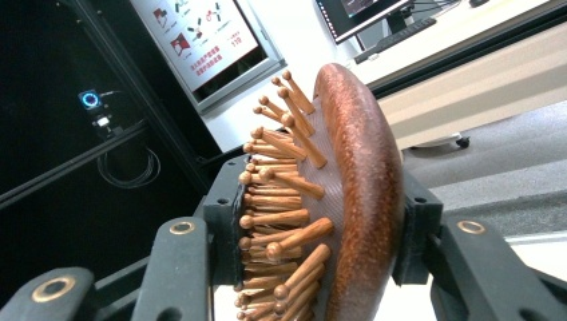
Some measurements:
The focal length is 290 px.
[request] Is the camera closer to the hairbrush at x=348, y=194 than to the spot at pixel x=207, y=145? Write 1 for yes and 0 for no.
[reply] 1
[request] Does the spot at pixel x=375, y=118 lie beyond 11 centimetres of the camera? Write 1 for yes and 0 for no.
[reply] 0
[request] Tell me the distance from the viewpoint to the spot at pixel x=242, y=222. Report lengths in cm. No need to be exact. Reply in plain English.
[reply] Estimated at 9 centimetres.
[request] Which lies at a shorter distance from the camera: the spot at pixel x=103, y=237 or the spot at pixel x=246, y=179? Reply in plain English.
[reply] The spot at pixel x=246, y=179 sits closer.
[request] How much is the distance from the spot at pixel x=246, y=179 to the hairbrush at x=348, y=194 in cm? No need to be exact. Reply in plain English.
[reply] About 4 centimetres, straight-line.
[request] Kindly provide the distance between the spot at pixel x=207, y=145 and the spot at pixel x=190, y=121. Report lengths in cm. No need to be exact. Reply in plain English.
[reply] Approximately 14 centimetres.
